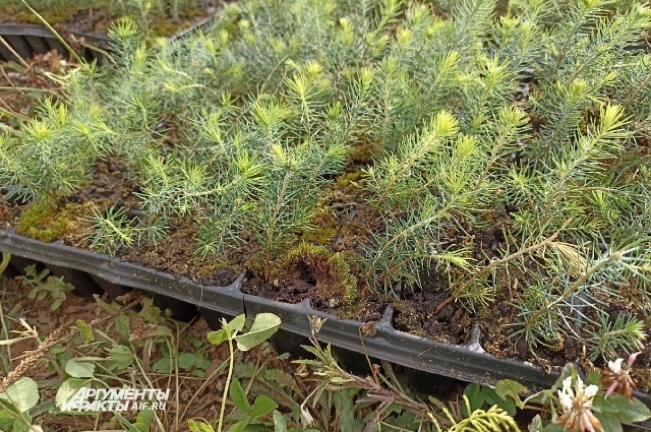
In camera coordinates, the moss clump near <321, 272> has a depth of 44.0 cm.
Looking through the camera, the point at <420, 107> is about 45.9 cm away.
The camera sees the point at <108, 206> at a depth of 49.3 cm.
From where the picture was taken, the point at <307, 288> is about 43.9 cm away.
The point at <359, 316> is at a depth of 42.1 cm.
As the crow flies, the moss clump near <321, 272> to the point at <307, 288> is 1.2 cm.
